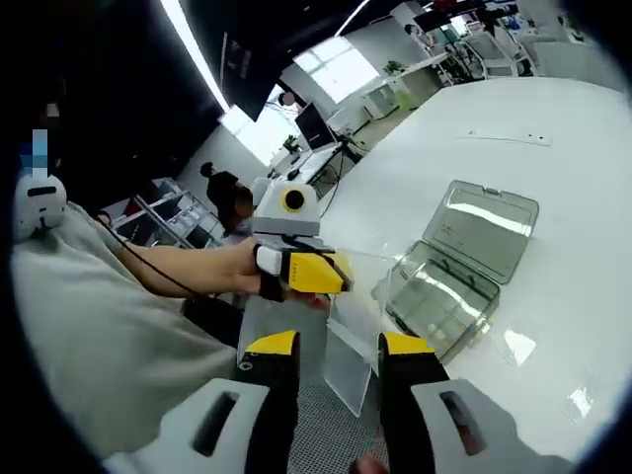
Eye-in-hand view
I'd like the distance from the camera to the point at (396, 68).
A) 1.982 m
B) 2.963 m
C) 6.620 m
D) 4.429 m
B
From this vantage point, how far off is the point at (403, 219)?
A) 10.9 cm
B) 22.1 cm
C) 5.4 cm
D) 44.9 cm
D
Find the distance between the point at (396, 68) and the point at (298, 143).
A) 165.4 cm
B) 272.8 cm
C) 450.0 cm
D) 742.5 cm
B
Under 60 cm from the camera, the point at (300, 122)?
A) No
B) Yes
A
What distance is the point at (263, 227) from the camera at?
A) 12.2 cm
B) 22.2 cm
B
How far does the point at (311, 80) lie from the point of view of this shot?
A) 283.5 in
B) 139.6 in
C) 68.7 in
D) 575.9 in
B
